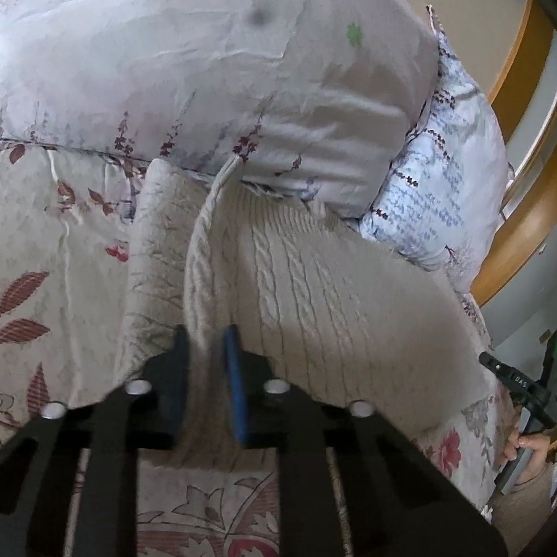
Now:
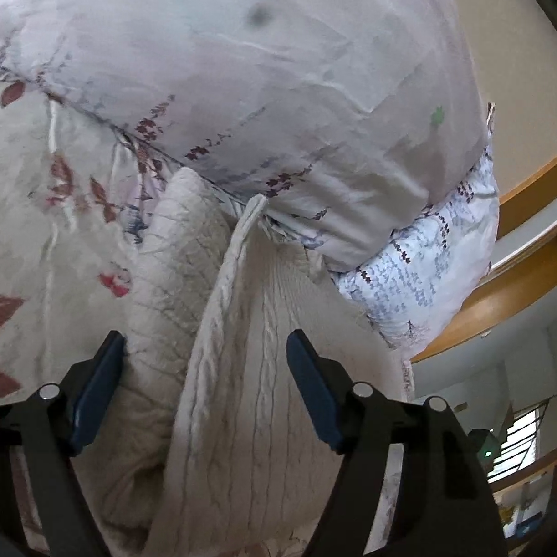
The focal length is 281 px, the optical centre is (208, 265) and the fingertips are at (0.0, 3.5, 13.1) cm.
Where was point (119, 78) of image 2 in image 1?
[85, 115]
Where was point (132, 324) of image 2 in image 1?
[131, 269]
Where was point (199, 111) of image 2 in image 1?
[149, 115]
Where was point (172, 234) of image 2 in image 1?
[150, 204]
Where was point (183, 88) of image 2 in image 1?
[130, 104]
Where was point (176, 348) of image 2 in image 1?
[166, 279]
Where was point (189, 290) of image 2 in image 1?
[172, 238]
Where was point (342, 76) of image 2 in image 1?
[241, 41]
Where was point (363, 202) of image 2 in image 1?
[331, 137]
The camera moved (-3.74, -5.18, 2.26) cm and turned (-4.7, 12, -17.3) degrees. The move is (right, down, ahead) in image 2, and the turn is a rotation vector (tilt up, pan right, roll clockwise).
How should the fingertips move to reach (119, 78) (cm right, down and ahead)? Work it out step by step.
Same point in image 1: (85, 115)
Lens distortion: too large to triangulate
Depth by eye ≈ 12.7 cm
Right of the camera ≈ -5.0 cm
Down from the camera ≈ -10.6 cm
Offset = (right, down, depth) − fingertips = (-5.0, -10.6, 12.7) − (0.0, 3.5, 13.1) = (-5.0, -14.1, -0.4) cm
Would closing now pinch that exact spot? no
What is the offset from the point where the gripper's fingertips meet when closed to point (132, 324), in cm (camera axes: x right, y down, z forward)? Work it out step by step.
Same point in image 1: (131, 269)
Lens distortion: small
With the camera's turn undone = (131, 269) rotated by (4.7, -12, 17.3) degrees = (69, 211)
Disparity in y = 211 − 324 = -113 px
Pixels from centre = 211 − 265 = -54 px
Depth = (focal length × move down − pixels from centre × move ahead) ÷ disparity = (281 × (-5.18) − (-54) × 2.26) ÷ (-113) = (-1455.58 − (-122.04)) ÷ (-113) = -1333.54 ÷ (-113) = 11.8 cm
Right of the camera = (x − centre x) × depth ÷ focal length = (132 − 208) × 11.8 ÷ 281 = -3.2 cm
Down from the camera = (y − centre y) × depth ÷ focal length = (324 − 265) × 11.8 ÷ 281 = 2.5 cm
Offset = (right, down, depth) − fingertips = (-3.2, 2.5, 11.8) − (0.0, 3.5, 13.1) = (-3.2, -1.0, -1.3) cm
Would closing now pinch that exact spot? maybe
